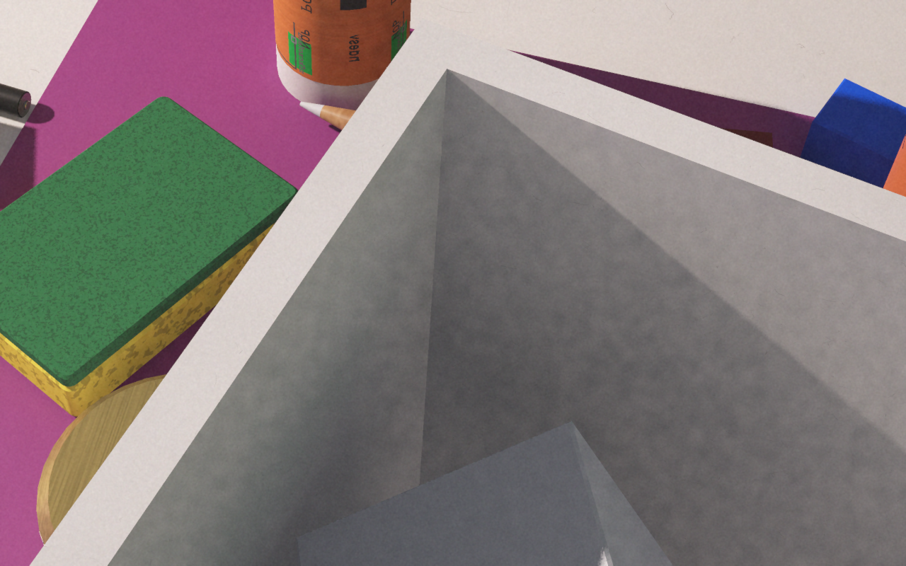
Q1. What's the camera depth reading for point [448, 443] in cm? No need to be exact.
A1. 43

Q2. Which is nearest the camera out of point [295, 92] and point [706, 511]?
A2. point [706, 511]

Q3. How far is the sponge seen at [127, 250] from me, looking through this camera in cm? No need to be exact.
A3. 53

